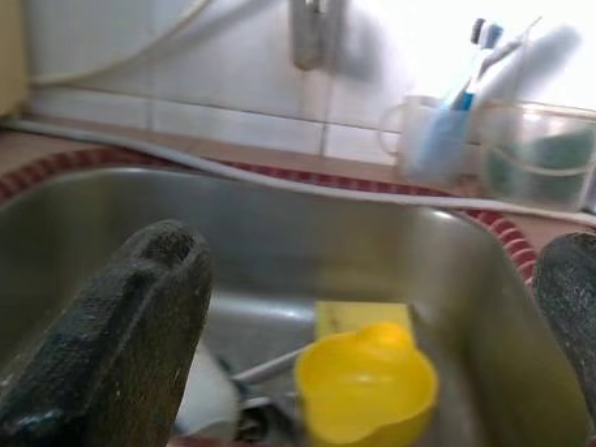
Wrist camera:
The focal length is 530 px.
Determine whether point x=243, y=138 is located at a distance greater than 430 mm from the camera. yes
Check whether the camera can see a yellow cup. yes
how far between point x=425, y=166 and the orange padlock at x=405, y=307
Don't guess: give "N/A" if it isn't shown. N/A
